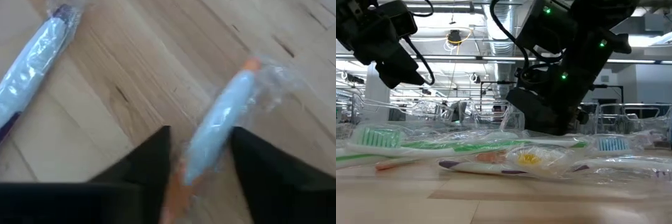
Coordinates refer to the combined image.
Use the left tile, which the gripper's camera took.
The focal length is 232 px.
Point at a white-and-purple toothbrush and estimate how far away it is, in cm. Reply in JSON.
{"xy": [17, 92], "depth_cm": 8.5}
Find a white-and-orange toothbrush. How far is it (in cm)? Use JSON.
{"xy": [219, 128], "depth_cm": 8.7}
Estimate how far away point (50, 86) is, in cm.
8.7
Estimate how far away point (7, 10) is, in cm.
9.6
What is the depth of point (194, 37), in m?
0.097
